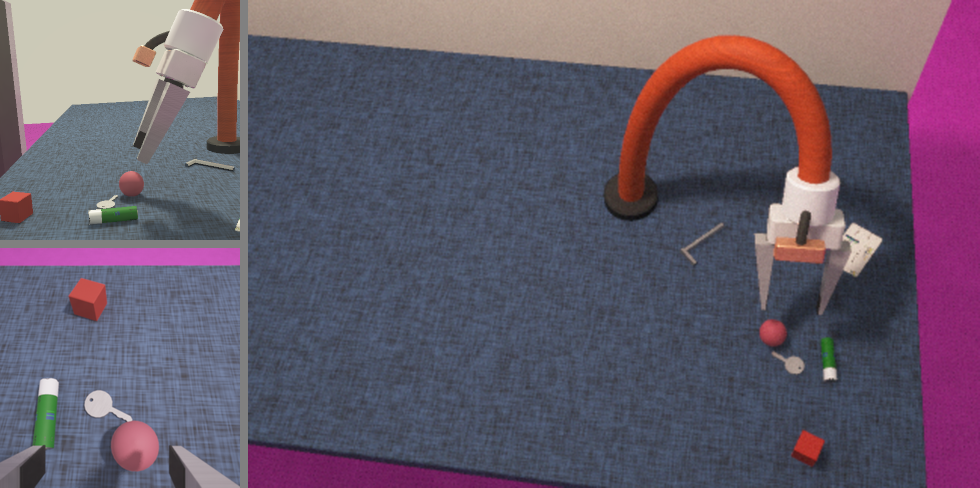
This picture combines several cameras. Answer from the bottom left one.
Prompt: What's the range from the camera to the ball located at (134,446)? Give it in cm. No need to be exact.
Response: 15 cm

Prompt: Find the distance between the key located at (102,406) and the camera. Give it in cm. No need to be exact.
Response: 21 cm

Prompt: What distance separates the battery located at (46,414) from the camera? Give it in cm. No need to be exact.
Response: 19 cm

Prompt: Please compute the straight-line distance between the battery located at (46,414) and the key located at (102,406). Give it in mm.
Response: 53 mm

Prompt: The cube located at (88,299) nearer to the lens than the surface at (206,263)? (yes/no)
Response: yes

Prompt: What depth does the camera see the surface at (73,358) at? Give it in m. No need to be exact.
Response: 0.24 m

